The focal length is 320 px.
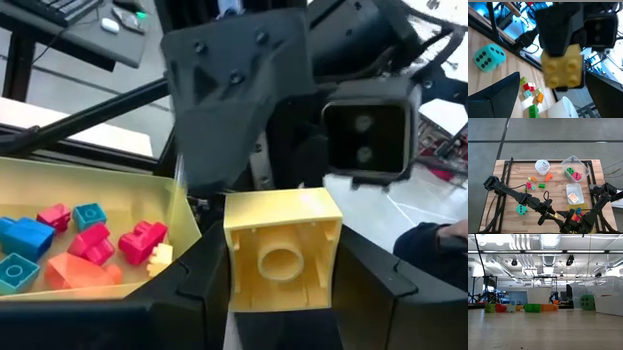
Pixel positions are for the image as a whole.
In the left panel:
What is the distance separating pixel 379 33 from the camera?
0.190 m

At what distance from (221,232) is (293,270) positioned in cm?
2.4

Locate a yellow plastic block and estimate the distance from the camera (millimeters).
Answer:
[282,247], 86 millimeters

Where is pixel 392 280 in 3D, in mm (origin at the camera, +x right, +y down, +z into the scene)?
(33, 22, 63)

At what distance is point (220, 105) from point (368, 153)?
4.05 inches

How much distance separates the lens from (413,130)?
0.154m

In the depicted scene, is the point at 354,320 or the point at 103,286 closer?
the point at 354,320

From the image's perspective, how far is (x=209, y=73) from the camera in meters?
0.122

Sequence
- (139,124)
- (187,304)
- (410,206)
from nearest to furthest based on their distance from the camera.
(187,304), (139,124), (410,206)

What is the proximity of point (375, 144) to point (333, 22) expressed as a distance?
0.088 metres

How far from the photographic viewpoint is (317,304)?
92 mm

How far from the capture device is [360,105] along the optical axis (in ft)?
0.520

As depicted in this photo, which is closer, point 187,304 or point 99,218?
point 187,304

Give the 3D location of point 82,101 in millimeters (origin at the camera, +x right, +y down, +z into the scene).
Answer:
(-1071, -521, 2284)

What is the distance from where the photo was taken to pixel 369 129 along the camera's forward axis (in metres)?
0.162

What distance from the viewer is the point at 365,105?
6.20 inches

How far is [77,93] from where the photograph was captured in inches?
92.55

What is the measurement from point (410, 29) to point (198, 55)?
14.5 cm
